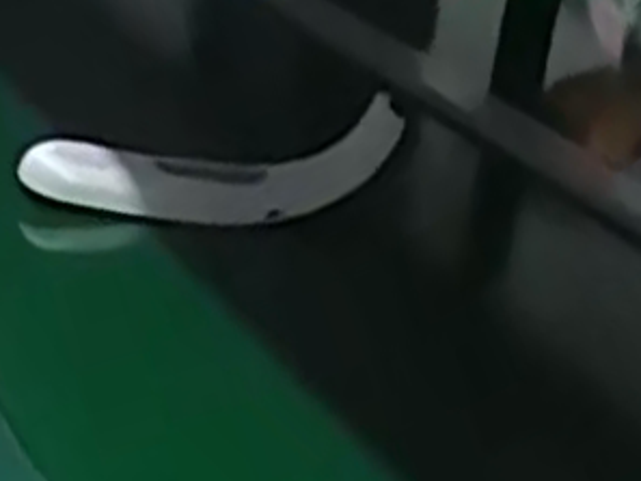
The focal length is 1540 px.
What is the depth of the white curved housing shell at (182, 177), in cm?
83.4
